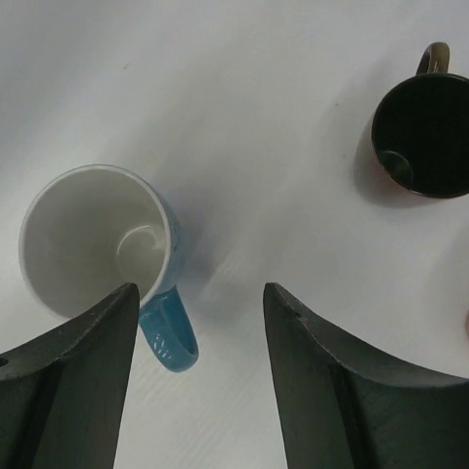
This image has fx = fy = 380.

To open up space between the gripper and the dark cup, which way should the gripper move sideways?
Left.

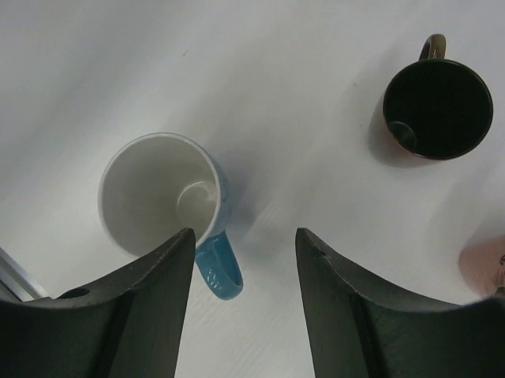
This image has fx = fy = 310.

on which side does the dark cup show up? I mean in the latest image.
Right.

